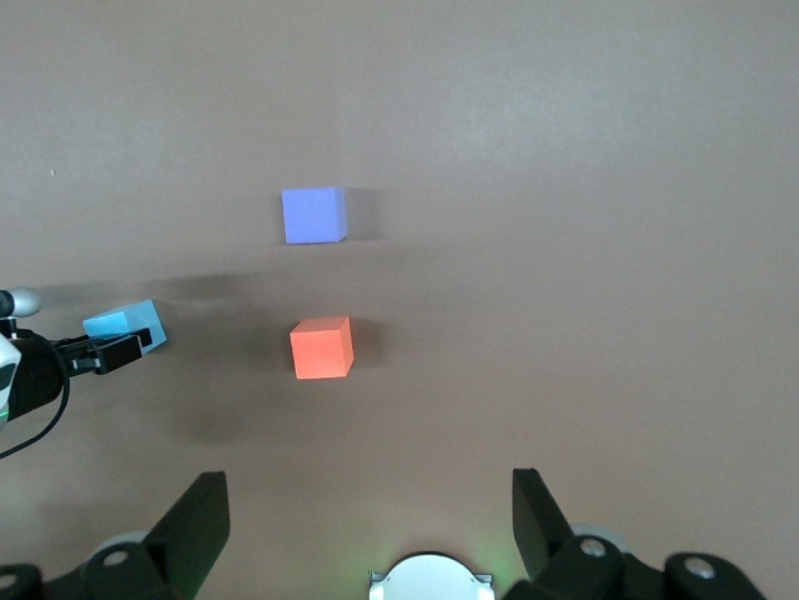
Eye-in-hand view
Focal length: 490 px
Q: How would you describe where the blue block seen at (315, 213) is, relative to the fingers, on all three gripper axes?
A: left: 83 mm, then up: 114 mm, then forward: 393 mm
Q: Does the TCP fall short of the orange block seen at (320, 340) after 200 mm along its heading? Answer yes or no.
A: yes
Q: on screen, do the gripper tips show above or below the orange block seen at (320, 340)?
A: below
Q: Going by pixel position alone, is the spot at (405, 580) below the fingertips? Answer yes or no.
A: yes
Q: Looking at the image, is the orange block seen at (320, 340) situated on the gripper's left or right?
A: left
